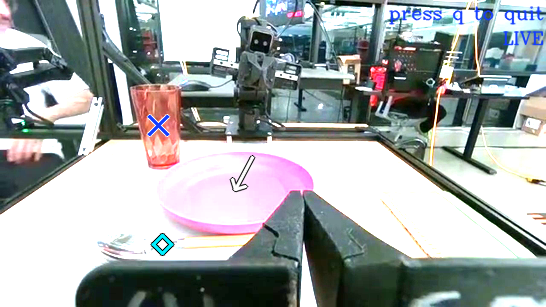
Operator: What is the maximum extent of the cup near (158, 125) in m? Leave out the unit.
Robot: 0.169
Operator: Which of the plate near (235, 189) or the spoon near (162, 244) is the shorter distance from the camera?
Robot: spoon
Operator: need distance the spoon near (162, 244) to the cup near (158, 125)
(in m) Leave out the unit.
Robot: 0.260
